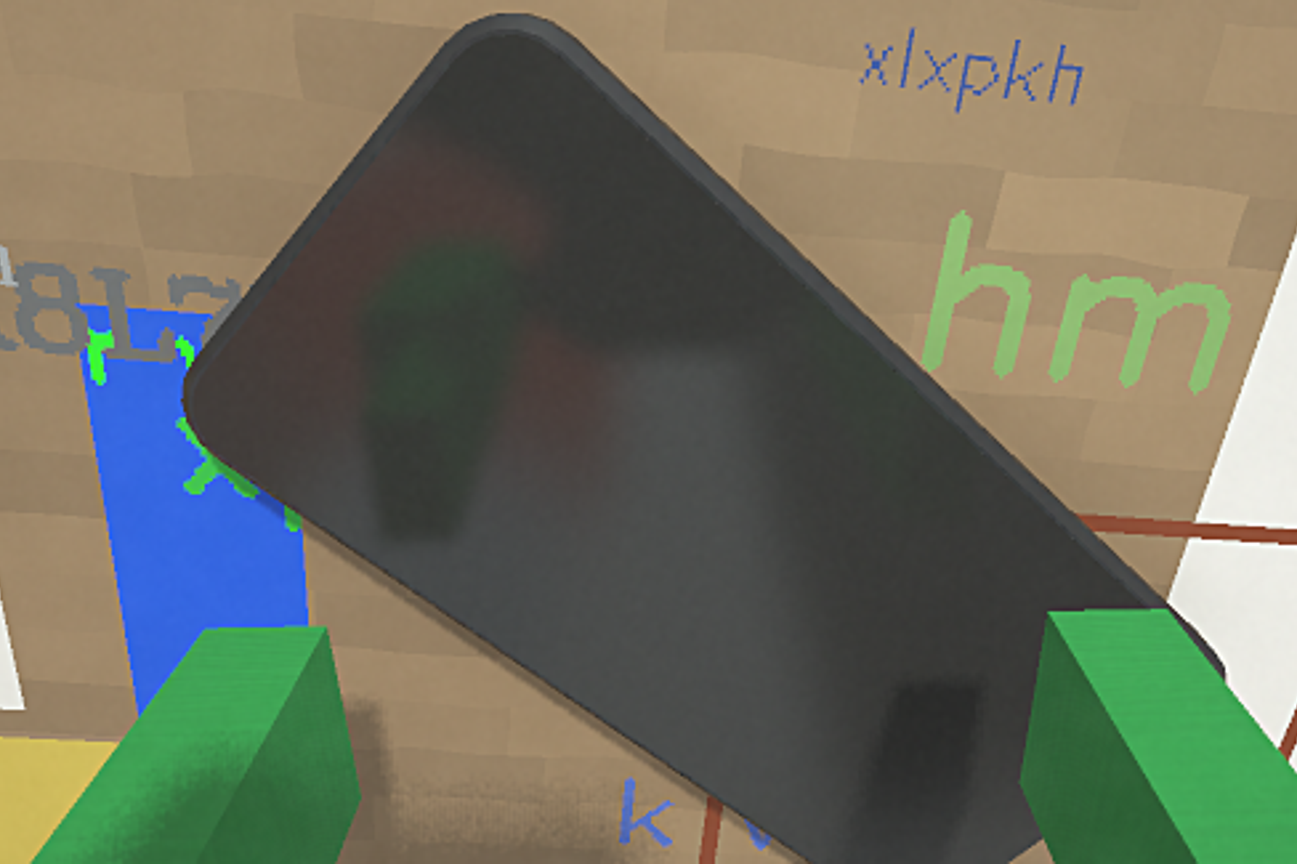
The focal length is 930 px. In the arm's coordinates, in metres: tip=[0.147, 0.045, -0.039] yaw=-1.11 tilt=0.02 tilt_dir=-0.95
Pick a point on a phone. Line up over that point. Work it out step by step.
Phone: at (657, 461)
Going straight down, the gripper lands at: (684, 564)
Offset right in the picture ≈ -0.003 m
Offset up in the picture ≈ 0.015 m
Picture right, in the arm's axes = (cos(yaw), sin(yaw)) = (cos(-1.11), sin(-1.11)) = (0.445, -0.896)
Picture up, in the arm's axes = (-sin(yaw), cos(yaw)) = (0.896, 0.445)
Move = offset right × picture right + offset up × picture up = -0.003 × (0.445, -0.896) + 0.015 × (0.896, 0.445) = (0.012, 0.009) m
Goal = tip + move = (0.147, 0.045) + (0.012, 0.009) = (0.159, 0.054) m
Length of the move = √(0.012² + 0.009²) = 0.015 m
Already lined up (within 0.02 m)? 0.015 < 0.02, so yes
